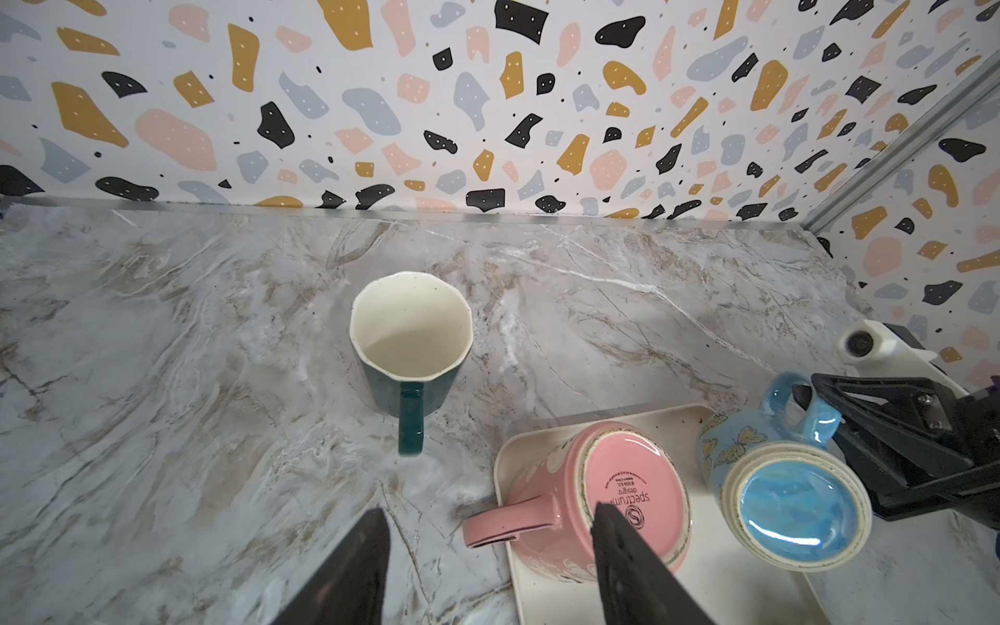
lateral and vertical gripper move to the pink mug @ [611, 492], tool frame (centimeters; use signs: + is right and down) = [7.2, 8.8]
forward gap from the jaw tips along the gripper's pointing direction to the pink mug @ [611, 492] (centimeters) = 8.4
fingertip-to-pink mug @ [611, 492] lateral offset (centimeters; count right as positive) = 7.2
